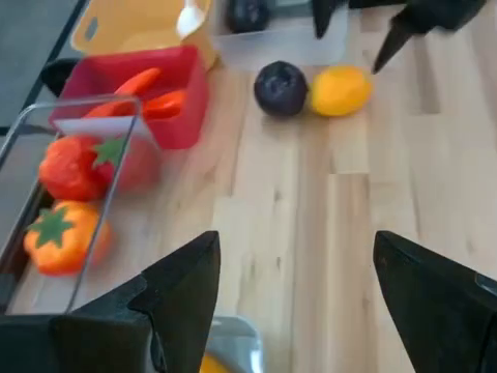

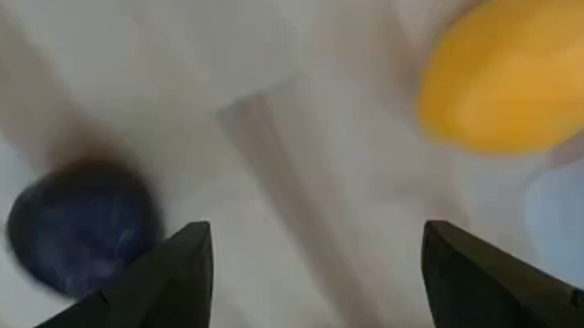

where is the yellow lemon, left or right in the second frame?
right

